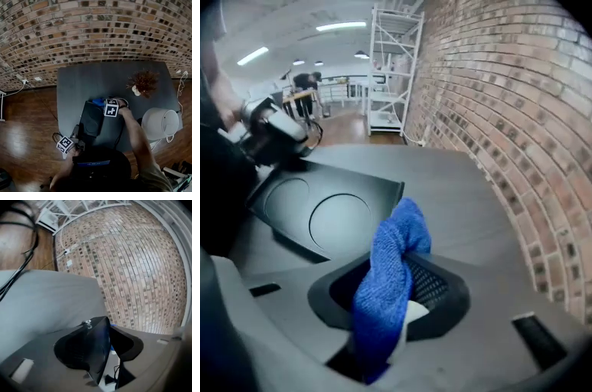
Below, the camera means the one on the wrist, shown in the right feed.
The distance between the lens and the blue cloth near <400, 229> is 100 millimetres.
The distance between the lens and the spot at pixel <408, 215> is 113 millimetres.
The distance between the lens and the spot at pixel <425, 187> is 289 millimetres.
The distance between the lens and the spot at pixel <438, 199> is 276 millimetres.
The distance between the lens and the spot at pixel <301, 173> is 161 millimetres.
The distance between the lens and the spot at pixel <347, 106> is 2689 millimetres.
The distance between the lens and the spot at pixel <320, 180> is 163 millimetres.
